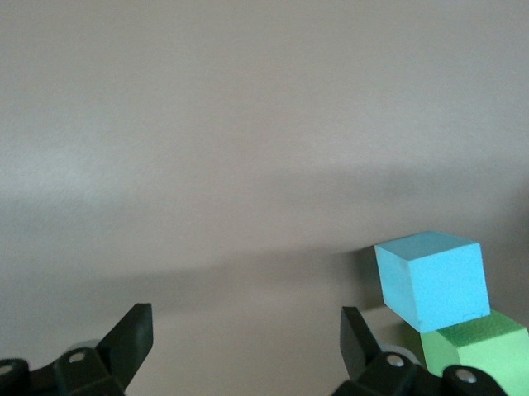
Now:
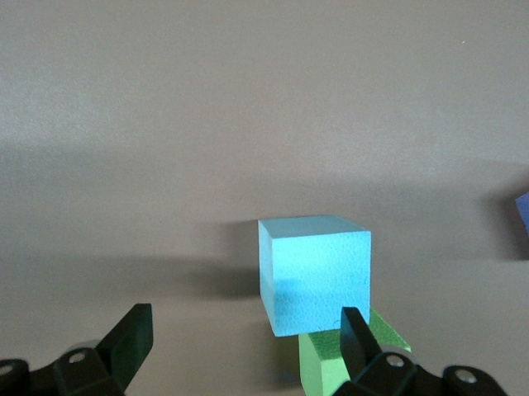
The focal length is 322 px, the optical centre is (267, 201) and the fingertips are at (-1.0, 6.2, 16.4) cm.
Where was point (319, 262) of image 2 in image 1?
[444, 272]
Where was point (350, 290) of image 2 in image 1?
[471, 290]
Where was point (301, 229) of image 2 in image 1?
[419, 248]
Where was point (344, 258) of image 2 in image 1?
[462, 266]
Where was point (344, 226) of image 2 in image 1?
[452, 240]
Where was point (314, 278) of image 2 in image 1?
[442, 284]
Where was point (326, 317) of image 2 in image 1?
[456, 313]
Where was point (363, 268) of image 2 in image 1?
[478, 272]
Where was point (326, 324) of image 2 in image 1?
[457, 319]
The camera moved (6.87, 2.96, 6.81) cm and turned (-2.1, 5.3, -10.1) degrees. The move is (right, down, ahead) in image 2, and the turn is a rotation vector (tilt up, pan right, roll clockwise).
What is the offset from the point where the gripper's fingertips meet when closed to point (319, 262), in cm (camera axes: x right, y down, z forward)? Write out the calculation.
In image 1: (444, 272)
Lens distortion: small
Corrected for the turn = (444, 272) rotated by (2.1, -5.3, 10.1) degrees = (393, 283)
Shift in x = 393 - 319 = 74 px
Pixels from centre = 393 - 267 = 126 px
Depth = (focal length * move right - pixels from centre * move ahead) / shift = (322 * 6.87 - 126 * 6.81) / 74 = (2212.14 - 858.06) / 74 = 1354.08 / 74 = 18.3 cm
Right of the camera = (x - centre x) * depth / focal length = (319 - 267) * 18.3 / 322 = 3.0 cm
Down from the camera = (y - centre y) * depth / focal length = (262 - 201) * 18.3 / 322 = 3.5 cm
From the fingertips = (right, down, depth) - fingertips = (3.0, 3.5, 18.3) - (-1.0, 6.2, 16.4) = (4.0, -2.7, 1.9) cm
Is that point where the fingertips would close? no
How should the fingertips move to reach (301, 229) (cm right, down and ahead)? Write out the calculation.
In image 1: (419, 248)
Lens distortion: small
Corrected for the turn = (419, 248) rotated by (2.1, -5.3, 10.1) degrees = (374, 257)
Shift in x = 374 - 301 = 73 px
Pixels from centre = 374 - 267 = 107 px
Depth = (focal length * move right - pixels from centre * move ahead) / shift = (322 * 6.87 - 107 * 6.81) / 73 = (2212.14 - 728.67) / 73 = 1483.47 / 73 = 20.3 cm
Right of the camera = (x - centre x) * depth / focal length = (301 - 267) * 20.3 / 322 = 2.1 cm
Down from the camera = (y - centre y) * depth / focal length = (229 - 201) * 20.3 / 322 = 1.8 cm
From the fingertips = (right, down, depth) - fingertips = (2.1, 1.8, 20.3) - (-1.0, 6.2, 16.4) = (3.1, -4.4, 3.9) cm
Is that point where the fingertips would close? no
